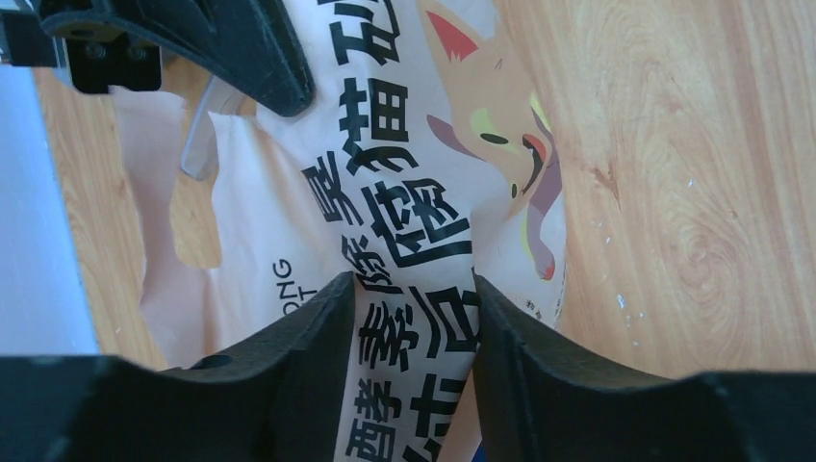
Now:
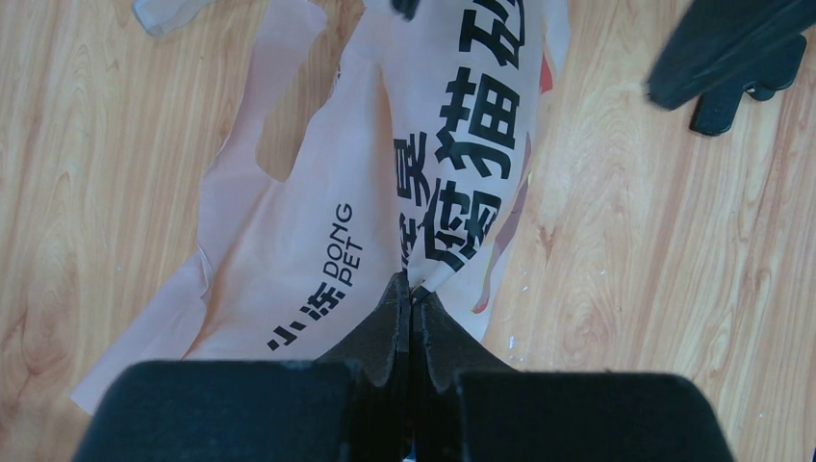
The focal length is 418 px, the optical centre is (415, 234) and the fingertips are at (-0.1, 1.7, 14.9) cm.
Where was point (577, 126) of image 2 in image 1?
[582, 48]
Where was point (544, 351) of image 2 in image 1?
[663, 297]
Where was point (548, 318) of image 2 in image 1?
[649, 259]
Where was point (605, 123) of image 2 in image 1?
[611, 27]
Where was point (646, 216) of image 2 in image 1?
[713, 97]
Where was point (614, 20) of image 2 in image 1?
out of view
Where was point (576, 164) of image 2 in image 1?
[600, 86]
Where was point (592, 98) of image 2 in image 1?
[583, 11]
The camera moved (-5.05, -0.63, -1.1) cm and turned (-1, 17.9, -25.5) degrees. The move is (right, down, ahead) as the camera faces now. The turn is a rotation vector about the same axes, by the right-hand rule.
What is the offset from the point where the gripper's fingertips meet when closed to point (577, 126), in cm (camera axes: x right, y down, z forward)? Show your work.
Match in image 1: (582, 48)
Lens distortion: small
Corrected for the turn = (582, 48) rotated by (1, -17.9, 25.5) degrees = (506, 113)
Parallax in x = 506 - 577 = -71 px
Pixels from centre = 506 - 415 = 91 px
Depth = (focal length * move right - pixels from centre * move ahead) / parallax = (418 * (-5.05) - 91 * (-1.1)) / (-71) = (-2110.9 - (-100.1)) / (-71) = -2010.8 / (-71) = 28.3 cm
Right of the camera ≈ 11.1 cm
Down from the camera ≈ -7.4 cm
Offset = (right, down, depth) - fingertips = (11.1, -7.4, 28.3) - (-0.1, 1.7, 14.9) = (11.2, -9.1, 13.4) cm
Between the fingers? no
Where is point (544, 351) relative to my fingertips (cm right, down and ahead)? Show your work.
Match in image 1: (663, 297)
Lens distortion: small
Corrected for the turn = (663, 297) rotated by (1, -17.9, 25.5) degrees = (471, 346)
Parallax in x = 471 - 544 = -73 px
Pixels from centre = 471 - 415 = 56 px
Depth = (focal length * move right - pixels from centre * move ahead) / parallax = (418 * (-5.05) - 56 * (-1.1)) / (-73) = (-2110.9 - (-61.6)) / (-73) = -2049.3 / (-73) = 28.1 cm
Right of the camera = (x - centre x) * depth / focal length = (544 - 415) * 28.1 / 418 = 8.7 cm
Down from the camera = (y - centre y) * depth / focal length = (351 - 234) * 28.1 / 418 = 7.9 cm
Offset = (right, down, depth) - fingertips = (8.7, 7.9, 28.1) - (-0.1, 1.7, 14.9) = (8.8, 6.2, 13.2) cm
Between the fingers? no
